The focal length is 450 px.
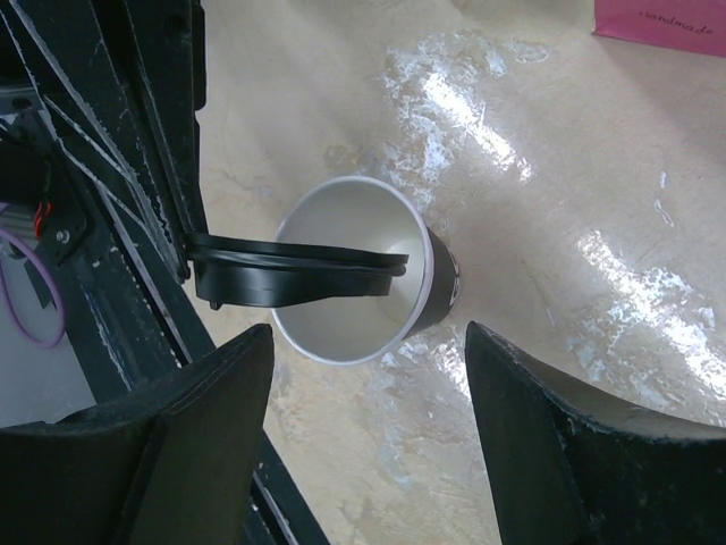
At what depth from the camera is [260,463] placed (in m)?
0.360

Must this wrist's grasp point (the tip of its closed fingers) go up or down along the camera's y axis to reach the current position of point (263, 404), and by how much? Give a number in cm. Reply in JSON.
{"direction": "down", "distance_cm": 2.0}

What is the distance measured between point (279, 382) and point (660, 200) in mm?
288

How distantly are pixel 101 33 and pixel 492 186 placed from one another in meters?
0.228

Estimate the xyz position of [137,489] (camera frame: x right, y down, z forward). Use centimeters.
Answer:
(-3.4, 3.0, 6.3)

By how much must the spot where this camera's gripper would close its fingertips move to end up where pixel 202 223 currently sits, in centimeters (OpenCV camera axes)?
(-5.8, -3.8, 0.7)

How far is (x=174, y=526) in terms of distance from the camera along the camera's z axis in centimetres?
7.6

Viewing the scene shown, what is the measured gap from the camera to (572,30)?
0.277 metres

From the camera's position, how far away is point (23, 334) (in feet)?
1.618

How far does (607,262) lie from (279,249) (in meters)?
0.204

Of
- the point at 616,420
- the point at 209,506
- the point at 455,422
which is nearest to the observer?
the point at 616,420

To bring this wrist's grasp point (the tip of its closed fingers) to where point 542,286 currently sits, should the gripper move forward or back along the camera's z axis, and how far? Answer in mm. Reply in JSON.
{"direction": "forward", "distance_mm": 126}

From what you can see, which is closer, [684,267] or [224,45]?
[684,267]

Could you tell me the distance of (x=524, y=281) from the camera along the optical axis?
0.280 metres

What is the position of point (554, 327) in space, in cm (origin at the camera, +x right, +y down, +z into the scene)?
(11.1, 2.9, 27.1)

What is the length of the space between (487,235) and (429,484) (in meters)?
0.170

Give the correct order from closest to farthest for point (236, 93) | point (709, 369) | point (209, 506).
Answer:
1. point (209, 506)
2. point (709, 369)
3. point (236, 93)

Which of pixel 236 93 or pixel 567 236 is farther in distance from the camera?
pixel 236 93

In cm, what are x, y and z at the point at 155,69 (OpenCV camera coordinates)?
(-6.7, -6.5, 13.6)

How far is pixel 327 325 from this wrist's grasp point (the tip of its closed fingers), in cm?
9.6

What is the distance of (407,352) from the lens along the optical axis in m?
0.311

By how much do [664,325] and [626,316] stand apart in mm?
19

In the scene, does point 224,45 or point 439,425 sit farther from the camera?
point 224,45

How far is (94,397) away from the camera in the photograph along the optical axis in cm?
43.6

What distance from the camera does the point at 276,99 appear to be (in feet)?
1.226

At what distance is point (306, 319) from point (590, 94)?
21.7 centimetres

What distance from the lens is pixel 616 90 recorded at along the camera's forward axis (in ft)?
0.867
